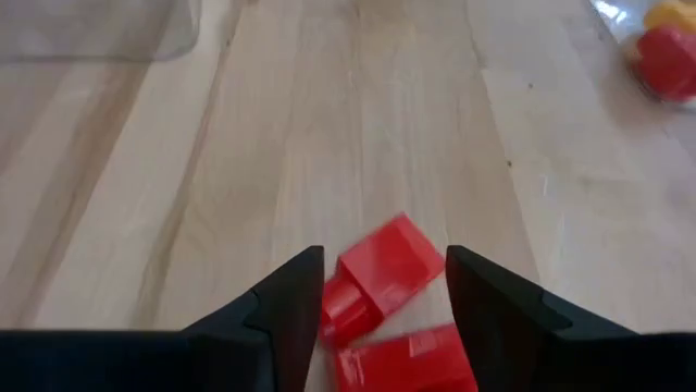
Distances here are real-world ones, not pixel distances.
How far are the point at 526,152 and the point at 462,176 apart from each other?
0.178 feet

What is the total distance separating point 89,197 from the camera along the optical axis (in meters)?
0.179

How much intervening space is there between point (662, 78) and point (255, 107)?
30.3 centimetres

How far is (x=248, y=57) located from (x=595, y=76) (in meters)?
0.278

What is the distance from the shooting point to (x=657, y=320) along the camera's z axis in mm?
180

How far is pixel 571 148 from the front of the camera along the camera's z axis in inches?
9.39

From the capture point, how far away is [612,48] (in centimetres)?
31.2

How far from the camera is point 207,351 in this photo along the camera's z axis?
0.038 metres

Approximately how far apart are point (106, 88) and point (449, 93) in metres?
0.229

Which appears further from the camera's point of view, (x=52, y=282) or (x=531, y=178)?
(x=531, y=178)

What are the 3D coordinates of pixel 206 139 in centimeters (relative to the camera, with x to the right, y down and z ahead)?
(-8.5, -3.4, 20.6)

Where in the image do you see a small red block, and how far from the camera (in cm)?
[381,273], 14.4 cm

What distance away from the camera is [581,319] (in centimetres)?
6.2

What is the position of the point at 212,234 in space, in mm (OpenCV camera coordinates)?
(-70, 18, 176)

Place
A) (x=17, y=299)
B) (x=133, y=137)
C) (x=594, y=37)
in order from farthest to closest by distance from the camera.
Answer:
(x=594, y=37), (x=133, y=137), (x=17, y=299)

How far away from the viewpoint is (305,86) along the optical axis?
24.0cm

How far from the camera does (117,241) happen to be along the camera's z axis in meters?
0.169

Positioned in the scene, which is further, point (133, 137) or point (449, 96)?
point (449, 96)
